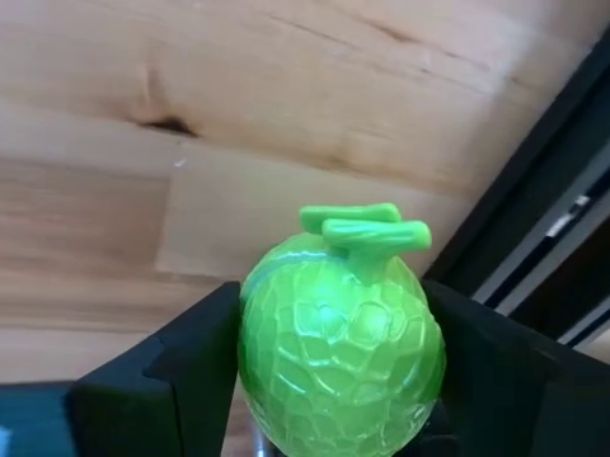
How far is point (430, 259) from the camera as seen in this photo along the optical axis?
0.14 meters

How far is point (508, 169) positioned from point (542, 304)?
74 mm

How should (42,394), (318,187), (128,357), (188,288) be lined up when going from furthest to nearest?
1. (188,288)
2. (318,187)
3. (128,357)
4. (42,394)

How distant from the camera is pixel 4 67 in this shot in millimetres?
81

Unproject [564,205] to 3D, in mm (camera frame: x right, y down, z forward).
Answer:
(66, -6, 106)

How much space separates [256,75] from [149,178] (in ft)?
0.13

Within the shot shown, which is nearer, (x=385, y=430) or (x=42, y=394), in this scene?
(x=42, y=394)

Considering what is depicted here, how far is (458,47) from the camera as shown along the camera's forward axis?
94 mm

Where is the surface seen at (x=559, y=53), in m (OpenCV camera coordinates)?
(0.061, -0.042, 0.099)

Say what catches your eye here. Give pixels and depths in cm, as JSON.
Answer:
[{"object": "bumpy light-green fruit", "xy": [342, 343], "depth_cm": 7.9}]

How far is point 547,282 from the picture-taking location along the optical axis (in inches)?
6.39

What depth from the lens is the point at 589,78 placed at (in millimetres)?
100

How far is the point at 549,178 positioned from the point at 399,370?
0.07 m

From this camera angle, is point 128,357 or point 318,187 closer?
point 128,357

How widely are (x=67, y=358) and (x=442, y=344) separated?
0.419 feet

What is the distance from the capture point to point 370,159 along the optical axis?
10.9 cm

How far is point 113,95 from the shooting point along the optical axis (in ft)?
0.29

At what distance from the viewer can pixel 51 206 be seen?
10.4 centimetres
